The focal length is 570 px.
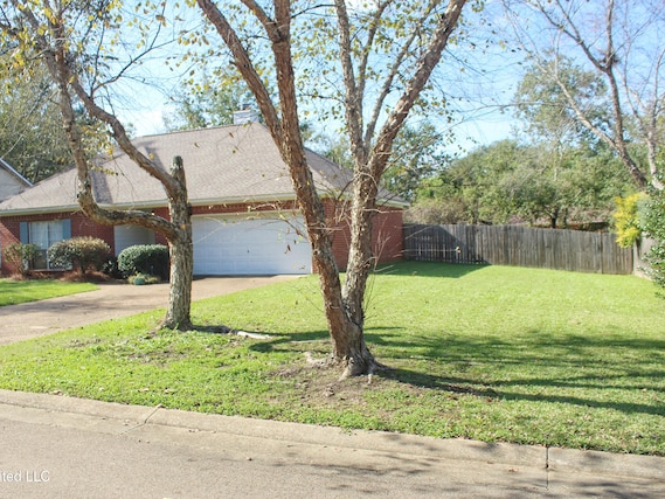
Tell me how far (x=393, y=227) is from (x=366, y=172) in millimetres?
17883

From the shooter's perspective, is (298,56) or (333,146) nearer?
(298,56)

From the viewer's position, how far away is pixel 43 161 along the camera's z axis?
31.9 meters

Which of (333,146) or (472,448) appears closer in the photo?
(472,448)

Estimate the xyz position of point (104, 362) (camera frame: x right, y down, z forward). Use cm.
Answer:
(-302, 150, 750)

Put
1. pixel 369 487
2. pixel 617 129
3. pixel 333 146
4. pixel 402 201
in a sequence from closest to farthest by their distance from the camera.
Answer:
pixel 369 487 < pixel 333 146 < pixel 617 129 < pixel 402 201

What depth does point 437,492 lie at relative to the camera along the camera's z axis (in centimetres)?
402

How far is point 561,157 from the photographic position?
25043 millimetres

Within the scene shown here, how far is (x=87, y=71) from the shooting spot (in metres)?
8.62

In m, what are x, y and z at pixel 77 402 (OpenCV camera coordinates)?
(-2.72, 1.64, 6.05)

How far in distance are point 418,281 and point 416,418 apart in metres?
11.7

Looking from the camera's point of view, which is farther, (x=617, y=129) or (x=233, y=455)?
(x=617, y=129)

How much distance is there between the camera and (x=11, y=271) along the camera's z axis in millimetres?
23015

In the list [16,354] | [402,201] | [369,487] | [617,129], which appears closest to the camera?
[369,487]

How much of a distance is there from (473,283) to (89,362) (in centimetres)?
1131

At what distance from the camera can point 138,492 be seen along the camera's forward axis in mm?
4036

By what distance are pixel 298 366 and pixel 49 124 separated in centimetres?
647

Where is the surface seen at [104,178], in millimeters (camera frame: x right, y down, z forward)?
(-9097, -2845, 22624)

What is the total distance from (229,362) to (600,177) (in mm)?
29163

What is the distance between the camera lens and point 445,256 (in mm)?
24866

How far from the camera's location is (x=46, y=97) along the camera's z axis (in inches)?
337

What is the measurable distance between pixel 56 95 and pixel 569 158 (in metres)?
28.8

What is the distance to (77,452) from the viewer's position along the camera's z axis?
189 inches
